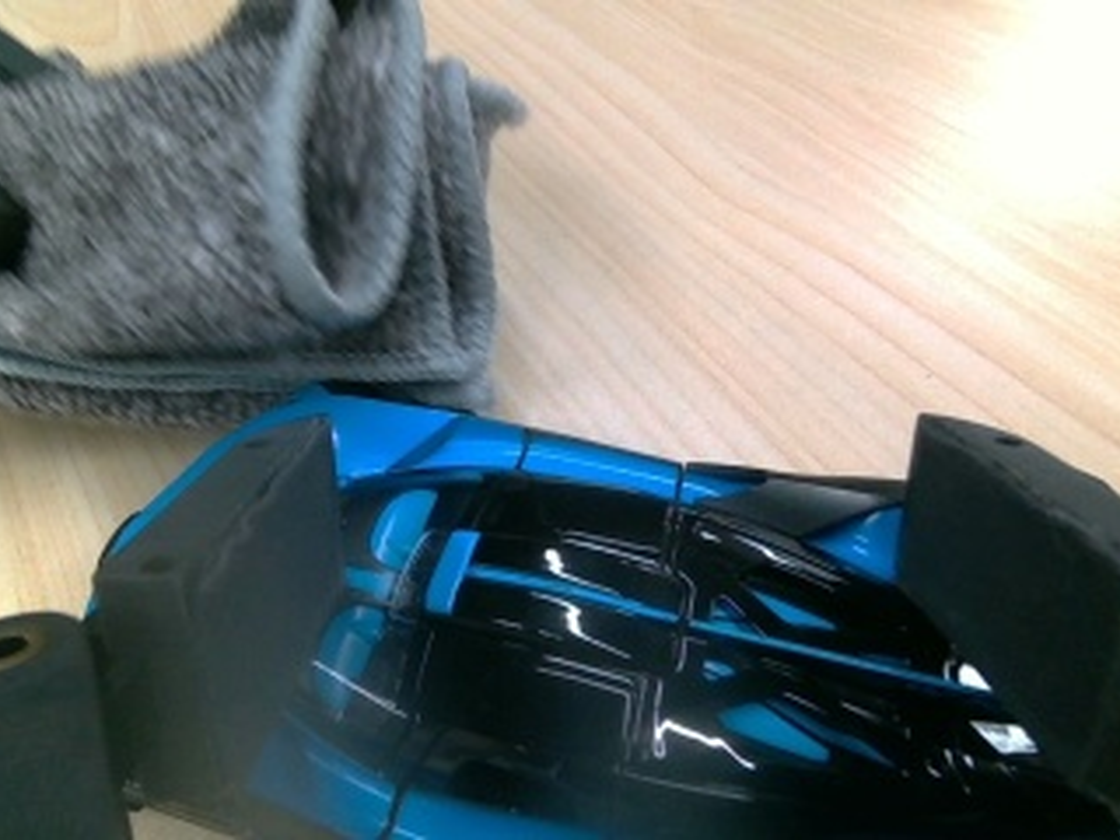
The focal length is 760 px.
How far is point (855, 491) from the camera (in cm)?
9.9
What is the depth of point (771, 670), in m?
0.08
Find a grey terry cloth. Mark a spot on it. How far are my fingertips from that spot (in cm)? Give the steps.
Where the fingertips would meet: pixel (615, 463), depth: about 11.2 cm
Grey terry cloth: pixel (243, 180), depth: about 11.1 cm
Forward = object depth - fingertip depth = 11.1 - 11.2 = -0.1 cm
Right of the fingertips: about -5.5 cm
Down from the fingertips: about -4.2 cm
Distance = sqrt(forward^2 + right^2 + down^2) = sqrt((-0.1)^2 + (-5.5)^2 + (-4.2)^2) = 6.9 cm
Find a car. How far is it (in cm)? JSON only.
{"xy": [621, 656], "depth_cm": 7.8}
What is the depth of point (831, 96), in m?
0.21
